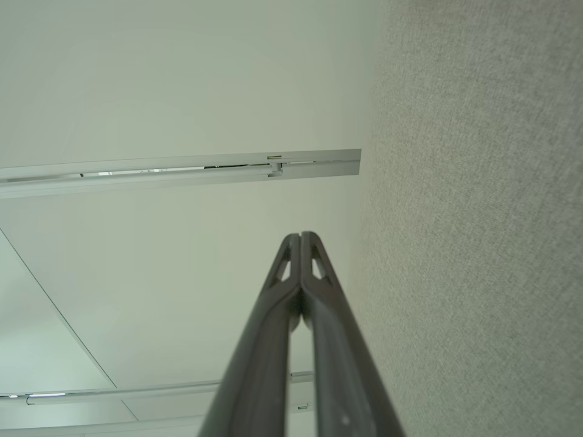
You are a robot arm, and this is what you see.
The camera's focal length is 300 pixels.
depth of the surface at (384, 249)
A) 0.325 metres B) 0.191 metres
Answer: A) 0.325 metres
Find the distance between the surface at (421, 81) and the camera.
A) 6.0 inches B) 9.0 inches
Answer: B) 9.0 inches
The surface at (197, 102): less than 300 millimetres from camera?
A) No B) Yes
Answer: A) No
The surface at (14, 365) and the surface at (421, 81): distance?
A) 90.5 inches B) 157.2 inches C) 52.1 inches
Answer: C) 52.1 inches
